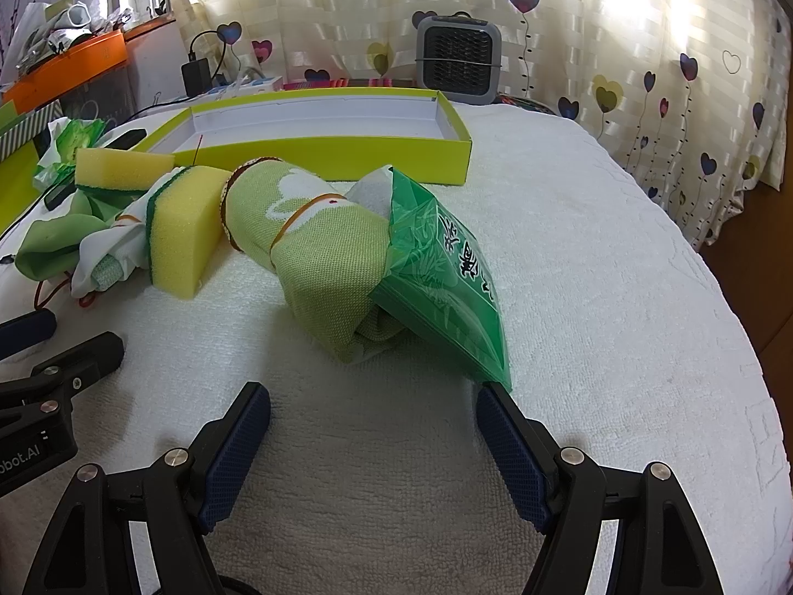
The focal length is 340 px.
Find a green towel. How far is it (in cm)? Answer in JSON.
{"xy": [325, 246], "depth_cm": 11.9}
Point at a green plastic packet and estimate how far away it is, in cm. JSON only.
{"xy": [438, 287], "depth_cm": 10.1}
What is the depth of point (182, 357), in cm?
13.1
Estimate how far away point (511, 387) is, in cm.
11.9
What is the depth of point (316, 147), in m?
0.199
